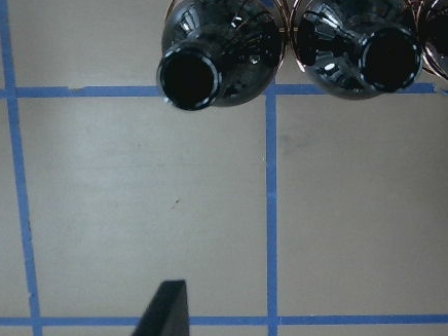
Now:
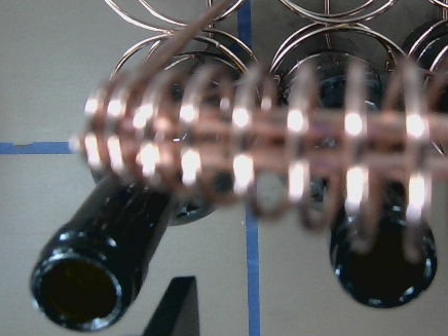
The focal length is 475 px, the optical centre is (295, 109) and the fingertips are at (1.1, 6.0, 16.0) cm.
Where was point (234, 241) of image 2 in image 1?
[256, 176]
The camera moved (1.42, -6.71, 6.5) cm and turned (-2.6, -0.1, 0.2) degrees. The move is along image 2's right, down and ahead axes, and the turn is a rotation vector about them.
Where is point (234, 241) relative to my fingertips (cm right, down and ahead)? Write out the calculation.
Same point in image 1: (256, 176)
Lens distortion: small
Without the rotation = (256, 176) rotated by (2.6, 0.1, -0.2) degrees = (257, 154)
Parallax in y = 154 − 241 = -87 px
Pixels from centre = 154 − 109 = 45 px
Depth = (focal length × move down − pixels from centre × move ahead) / parallax = (475 × (-6.71) − 45 × 6.5) / (-87) = (-3187.25 − 292.5) / (-87) = -3479.75 / (-87) = 40.0 cm
Right of the camera = (x − centre x) × depth / focal length = (234 − 295) × 40.0 / 475 = -5.1 cm
Down from the camera = (y − centre y) × depth / focal length = (241 − 109) × 40.0 / 475 = 11.1 cm
From the fingertips = (right, down, depth) − fingertips = (-5.1, 11.1, 40.0) − (1.1, 6.0, 16.0) = (-6.2, 5.1, 24.0) cm
Between the fingers? no
